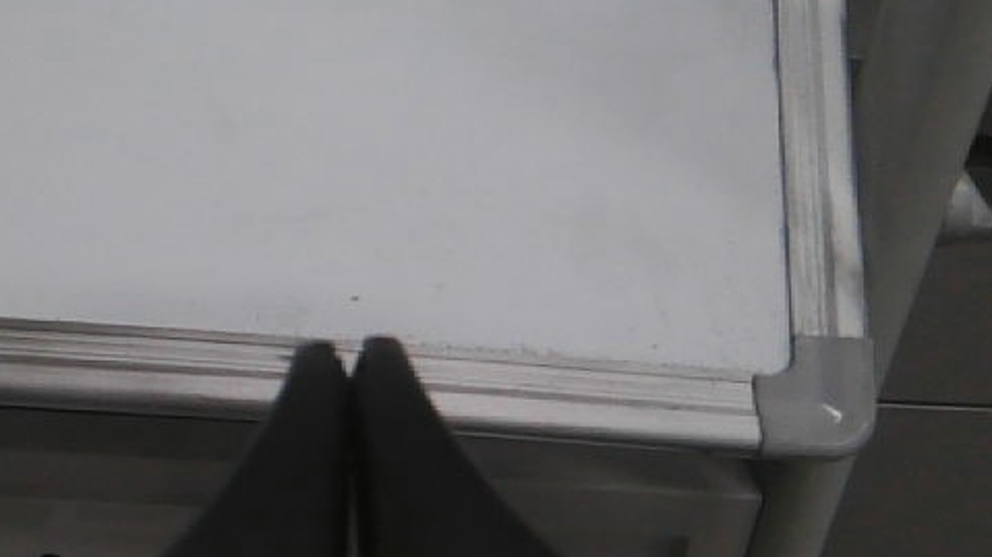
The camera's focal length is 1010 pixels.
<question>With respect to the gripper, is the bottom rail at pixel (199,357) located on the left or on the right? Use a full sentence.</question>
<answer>Relative to my fingers, the bottom rail at pixel (199,357) is on my left.</answer>
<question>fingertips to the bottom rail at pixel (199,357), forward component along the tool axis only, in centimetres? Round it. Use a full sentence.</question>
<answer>Along the gripper's pointing direction, the bottom rail at pixel (199,357) lies ahead of the fingertips by 13 centimetres.</answer>
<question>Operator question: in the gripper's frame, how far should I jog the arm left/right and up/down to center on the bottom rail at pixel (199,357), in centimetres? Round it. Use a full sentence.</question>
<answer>To line the gripper up with the bottom rail at pixel (199,357) in its own frame, it should move 4 centimetres to the left and 8 centimetres down.</answer>
